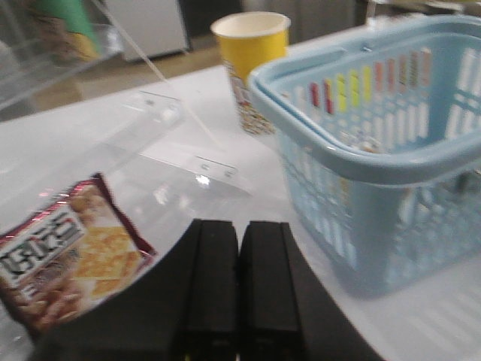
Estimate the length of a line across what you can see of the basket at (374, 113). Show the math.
True size ≈ 27.6 cm
Edges: (357, 34), (438, 268)
Size in pixels = √((438 − 357)² + (268 − 34)²) = 248 px
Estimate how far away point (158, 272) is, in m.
0.083
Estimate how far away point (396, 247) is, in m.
0.327
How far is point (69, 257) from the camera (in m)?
0.361
